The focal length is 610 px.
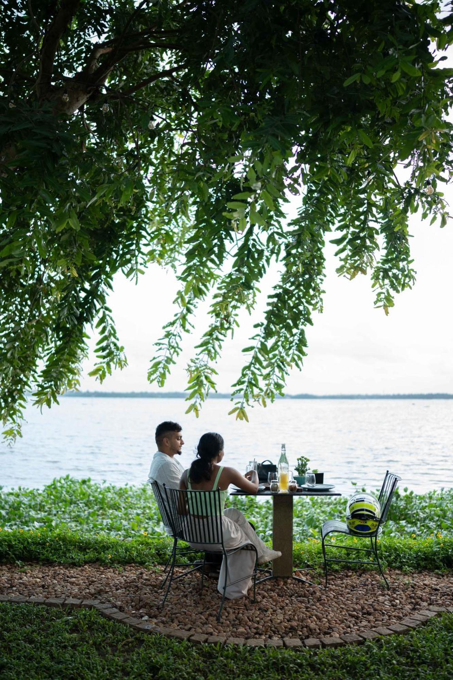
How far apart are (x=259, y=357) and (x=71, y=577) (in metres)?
2.37

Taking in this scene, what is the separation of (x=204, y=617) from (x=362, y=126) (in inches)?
125

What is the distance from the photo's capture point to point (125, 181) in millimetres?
3445

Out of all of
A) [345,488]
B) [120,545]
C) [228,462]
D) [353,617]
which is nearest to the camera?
[353,617]

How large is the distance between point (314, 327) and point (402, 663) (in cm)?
274

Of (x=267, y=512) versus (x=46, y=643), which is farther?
(x=267, y=512)

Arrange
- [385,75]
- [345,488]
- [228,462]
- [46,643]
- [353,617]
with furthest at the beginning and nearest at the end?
[228,462] → [345,488] → [353,617] → [46,643] → [385,75]

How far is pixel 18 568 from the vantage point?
527 centimetres

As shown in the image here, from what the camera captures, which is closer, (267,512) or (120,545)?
(120,545)

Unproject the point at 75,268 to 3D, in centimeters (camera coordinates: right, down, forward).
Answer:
(-118, -56, 480)

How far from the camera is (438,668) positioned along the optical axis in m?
3.19

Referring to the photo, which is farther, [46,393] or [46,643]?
[46,393]

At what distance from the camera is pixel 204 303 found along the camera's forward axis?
5641 millimetres

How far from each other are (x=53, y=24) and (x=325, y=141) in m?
2.05

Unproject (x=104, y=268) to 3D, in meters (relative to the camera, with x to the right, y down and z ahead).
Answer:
(-0.97, -0.57, 4.85)

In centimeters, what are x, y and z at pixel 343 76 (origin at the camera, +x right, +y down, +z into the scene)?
(56, -127, 295)

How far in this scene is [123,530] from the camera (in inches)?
290

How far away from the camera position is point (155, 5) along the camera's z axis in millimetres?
4578

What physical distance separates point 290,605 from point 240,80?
350 cm

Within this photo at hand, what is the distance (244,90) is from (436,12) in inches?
47.3

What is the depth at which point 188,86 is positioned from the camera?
4.18m

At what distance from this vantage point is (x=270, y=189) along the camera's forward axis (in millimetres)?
2371

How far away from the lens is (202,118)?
3.28 metres
